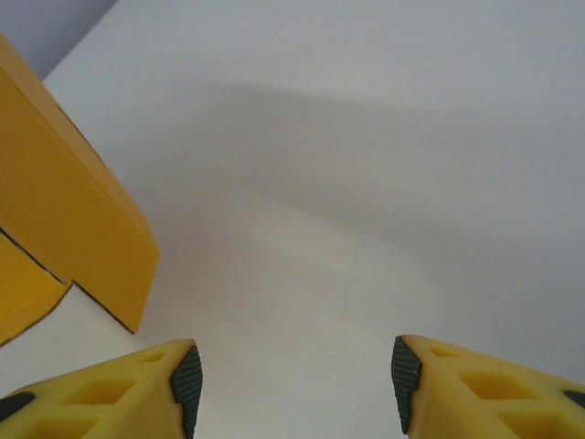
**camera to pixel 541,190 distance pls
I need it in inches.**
Its depth is about 9.6 in.

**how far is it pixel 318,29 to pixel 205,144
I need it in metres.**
They're about 0.189 m apart.

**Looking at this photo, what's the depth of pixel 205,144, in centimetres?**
Estimated at 38.6 cm.

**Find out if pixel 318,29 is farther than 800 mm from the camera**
No

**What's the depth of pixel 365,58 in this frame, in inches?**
14.4 in from the camera.

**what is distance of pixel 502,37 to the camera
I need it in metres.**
It's 0.319 m away.

